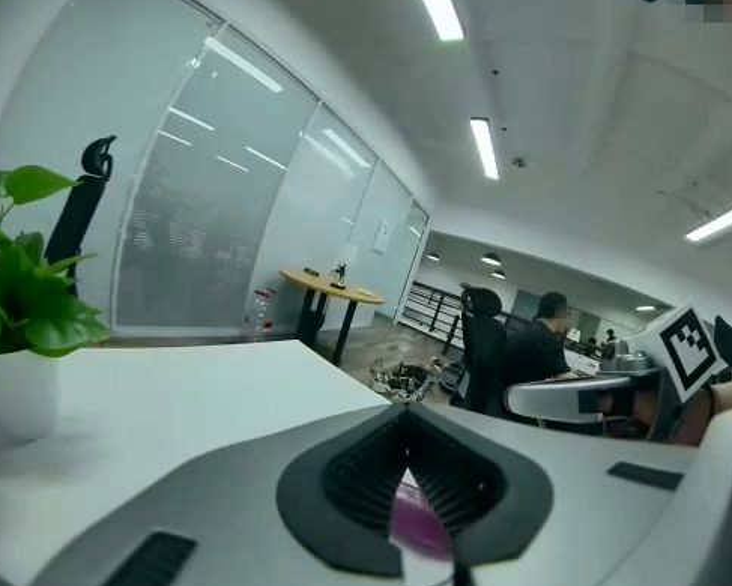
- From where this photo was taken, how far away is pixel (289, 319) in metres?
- I'd say 2.50 meters.
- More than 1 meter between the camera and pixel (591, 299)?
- Yep.
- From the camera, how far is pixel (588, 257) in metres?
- The camera is 2.72 meters from pixel (588, 257).
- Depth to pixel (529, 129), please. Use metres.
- Roughly 2.28 meters.
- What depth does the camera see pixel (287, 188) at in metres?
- Somewhere near 2.02 meters.
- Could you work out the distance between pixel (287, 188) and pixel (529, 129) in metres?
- The distance is about 3.30 meters.
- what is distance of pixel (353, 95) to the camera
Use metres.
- 2.11 meters or so.
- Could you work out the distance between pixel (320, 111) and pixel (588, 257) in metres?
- 4.44 meters
